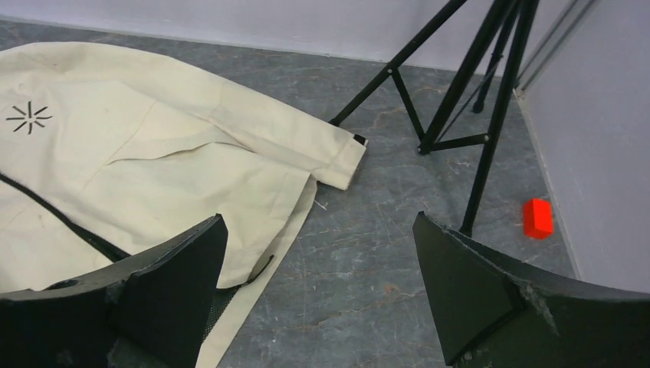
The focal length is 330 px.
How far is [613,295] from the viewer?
6.3cm

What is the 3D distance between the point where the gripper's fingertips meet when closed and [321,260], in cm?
29.0

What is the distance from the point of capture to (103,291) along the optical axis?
0.068m

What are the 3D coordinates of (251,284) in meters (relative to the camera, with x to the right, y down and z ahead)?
(-0.088, 0.120, 0.403)

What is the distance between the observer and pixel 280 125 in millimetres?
504

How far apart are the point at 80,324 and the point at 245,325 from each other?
350 millimetres

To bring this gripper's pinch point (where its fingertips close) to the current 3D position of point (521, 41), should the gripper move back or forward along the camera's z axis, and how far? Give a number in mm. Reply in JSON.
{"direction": "forward", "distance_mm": 162}

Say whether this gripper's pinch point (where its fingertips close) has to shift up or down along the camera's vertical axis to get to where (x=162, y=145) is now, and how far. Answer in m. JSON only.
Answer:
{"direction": "up", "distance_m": 0.074}

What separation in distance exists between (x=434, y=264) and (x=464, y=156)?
459 millimetres

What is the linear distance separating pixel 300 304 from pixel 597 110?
50.7 centimetres

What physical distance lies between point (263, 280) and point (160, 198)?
0.170m

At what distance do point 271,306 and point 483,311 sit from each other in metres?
0.342

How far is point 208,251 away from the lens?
0.126 metres

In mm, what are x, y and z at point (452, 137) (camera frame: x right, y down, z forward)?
(216, -80, 552)

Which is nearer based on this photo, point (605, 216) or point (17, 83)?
point (605, 216)

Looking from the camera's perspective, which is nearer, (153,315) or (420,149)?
(153,315)

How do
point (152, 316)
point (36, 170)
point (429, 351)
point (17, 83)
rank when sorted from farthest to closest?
point (17, 83) > point (36, 170) > point (429, 351) > point (152, 316)

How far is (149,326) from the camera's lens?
0.084 meters

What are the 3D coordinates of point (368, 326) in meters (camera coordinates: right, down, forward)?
(0.053, 0.167, 0.389)

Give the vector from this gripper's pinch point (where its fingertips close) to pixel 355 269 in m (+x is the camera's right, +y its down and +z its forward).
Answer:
(0.043, 0.091, 0.275)

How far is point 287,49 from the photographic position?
645mm

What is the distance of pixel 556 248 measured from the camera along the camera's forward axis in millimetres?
462

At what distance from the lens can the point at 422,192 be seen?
1.618ft

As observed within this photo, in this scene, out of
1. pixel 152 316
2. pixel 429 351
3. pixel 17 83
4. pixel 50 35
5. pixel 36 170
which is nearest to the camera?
pixel 152 316

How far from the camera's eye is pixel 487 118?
0.585 meters

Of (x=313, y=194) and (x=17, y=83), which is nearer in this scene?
(x=313, y=194)

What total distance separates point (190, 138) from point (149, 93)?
0.378 ft
